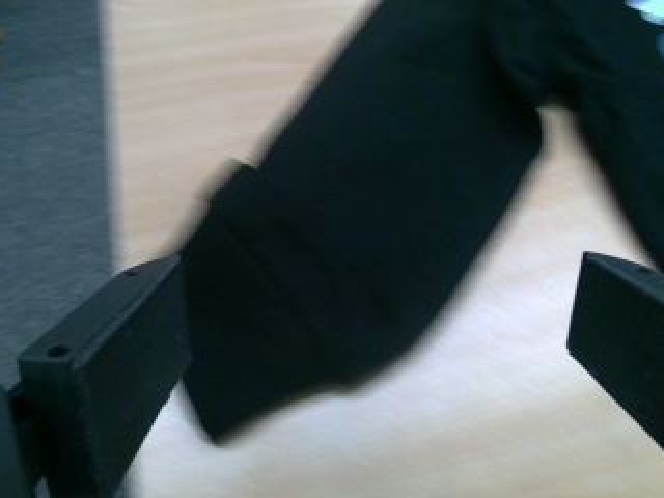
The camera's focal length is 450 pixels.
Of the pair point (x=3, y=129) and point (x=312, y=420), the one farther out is point (x=3, y=129).
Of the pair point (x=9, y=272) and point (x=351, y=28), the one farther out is point (x=9, y=272).
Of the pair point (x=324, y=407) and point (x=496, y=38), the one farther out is point (x=496, y=38).
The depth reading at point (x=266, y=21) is 0.260 m.
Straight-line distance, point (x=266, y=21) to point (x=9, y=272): 0.850 m.
